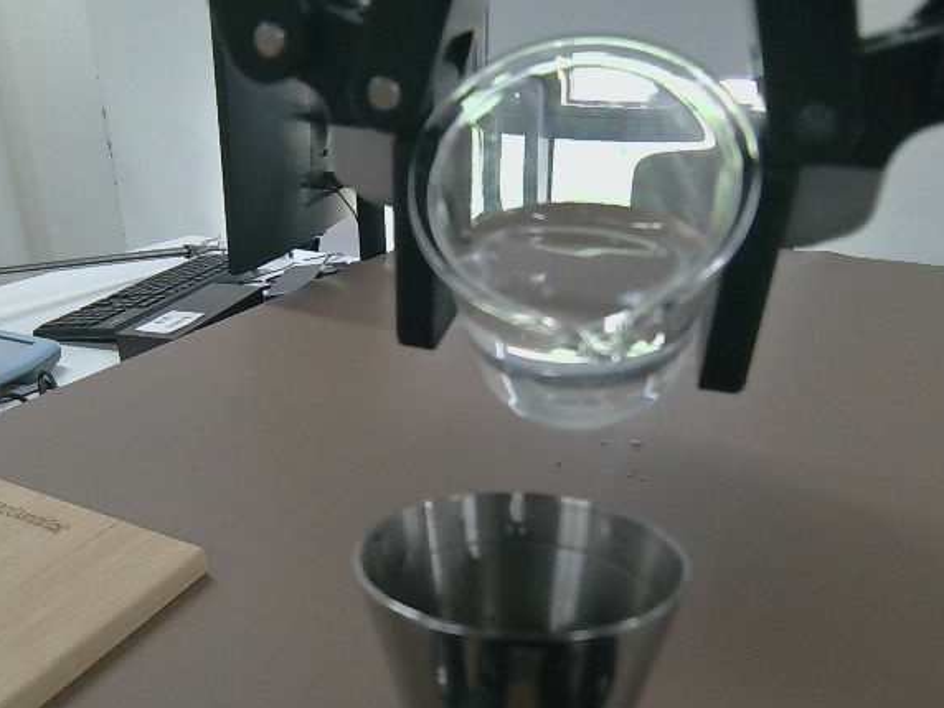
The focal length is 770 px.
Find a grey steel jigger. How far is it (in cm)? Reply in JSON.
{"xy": [520, 609], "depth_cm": 12.4}
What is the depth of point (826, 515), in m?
0.490
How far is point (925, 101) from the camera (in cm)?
11.4
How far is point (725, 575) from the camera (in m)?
0.435
